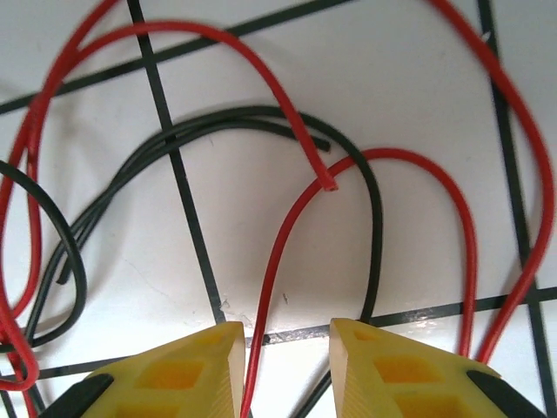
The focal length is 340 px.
> Estimate the true distance between point (327, 120) and point (309, 292).
About 5.6 cm
> Where along the depth axis is point (33, 171), counting from the camera?
About 12.0 cm
> How far does point (43, 305) sit from point (33, 171)?
About 5.1 cm
> Give the 3D distance separating point (465, 372) and point (31, 148).
About 14.1 cm
> What's the camera's distance to point (43, 305)?
About 13.1 cm
> I'd like the distance from the camera to point (31, 148).
About 11.7 cm
> If I'm looking through this camera, how far away is point (465, 372)?
About 6.3 cm
> Let me know whether point (309, 292) is farther from the camera than 7.2 cm. Return a boolean.
True
